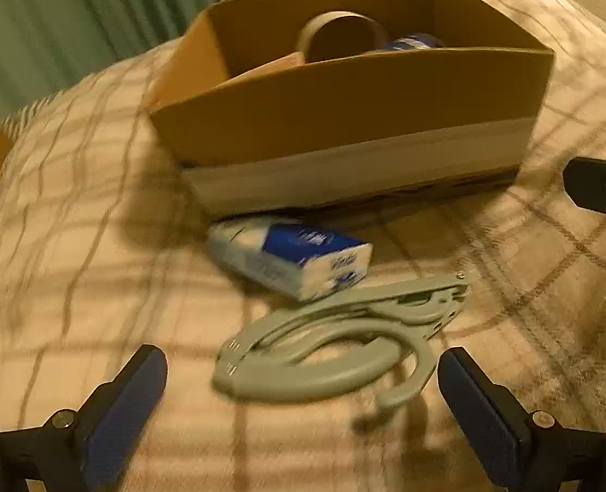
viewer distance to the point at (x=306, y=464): 9.2cm
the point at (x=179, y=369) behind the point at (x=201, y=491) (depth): 3.8cm
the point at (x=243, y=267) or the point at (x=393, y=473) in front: the point at (x=393, y=473)
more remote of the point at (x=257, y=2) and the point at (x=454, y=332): the point at (x=257, y=2)
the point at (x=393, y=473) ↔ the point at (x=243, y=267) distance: 11.4cm
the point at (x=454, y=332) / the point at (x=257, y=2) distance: 29.3cm
